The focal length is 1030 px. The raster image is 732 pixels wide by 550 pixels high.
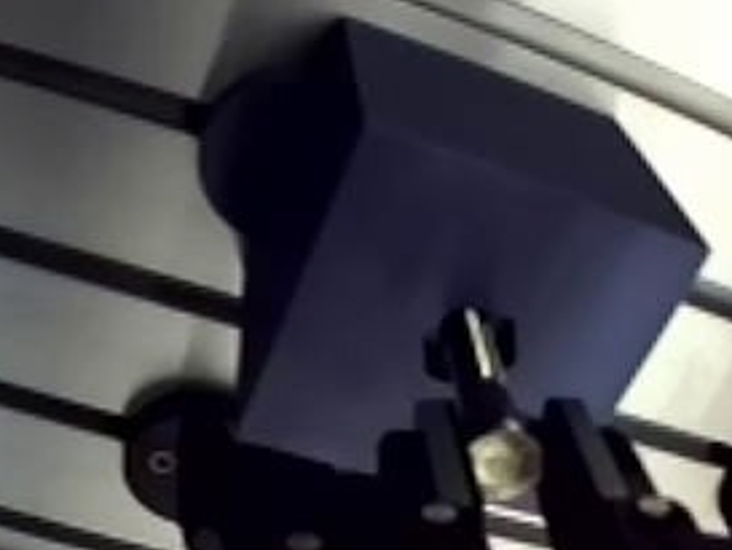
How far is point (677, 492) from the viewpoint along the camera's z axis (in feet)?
1.062

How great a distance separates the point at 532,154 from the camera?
0.201 metres

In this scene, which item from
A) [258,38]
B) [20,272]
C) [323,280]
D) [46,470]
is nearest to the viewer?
[323,280]

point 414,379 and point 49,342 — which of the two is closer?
point 414,379

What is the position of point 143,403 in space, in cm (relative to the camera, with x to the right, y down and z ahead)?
(-6.4, 3.7, 29.2)

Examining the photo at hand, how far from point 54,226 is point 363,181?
11.2cm

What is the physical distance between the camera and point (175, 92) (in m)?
0.252

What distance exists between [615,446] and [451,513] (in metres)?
0.042

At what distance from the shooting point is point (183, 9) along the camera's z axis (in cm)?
23.6

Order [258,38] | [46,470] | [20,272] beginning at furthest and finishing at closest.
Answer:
1. [46,470]
2. [20,272]
3. [258,38]

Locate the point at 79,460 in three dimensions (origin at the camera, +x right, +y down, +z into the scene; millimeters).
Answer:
(-87, 56, 301)

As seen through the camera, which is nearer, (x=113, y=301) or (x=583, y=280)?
(x=583, y=280)

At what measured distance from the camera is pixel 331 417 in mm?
211

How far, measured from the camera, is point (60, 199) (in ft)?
0.848

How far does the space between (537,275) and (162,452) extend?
14.0 cm

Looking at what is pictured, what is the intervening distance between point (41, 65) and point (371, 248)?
0.109 metres

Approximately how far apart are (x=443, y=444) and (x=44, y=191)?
145 millimetres

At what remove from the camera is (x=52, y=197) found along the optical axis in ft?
0.845

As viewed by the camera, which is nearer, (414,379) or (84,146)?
(414,379)

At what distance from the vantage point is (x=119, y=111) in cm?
24.8

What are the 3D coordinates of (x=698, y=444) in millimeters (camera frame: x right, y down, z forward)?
(110, 54, 324)

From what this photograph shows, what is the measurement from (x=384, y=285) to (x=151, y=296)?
0.102 meters

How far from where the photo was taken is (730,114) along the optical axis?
265 mm
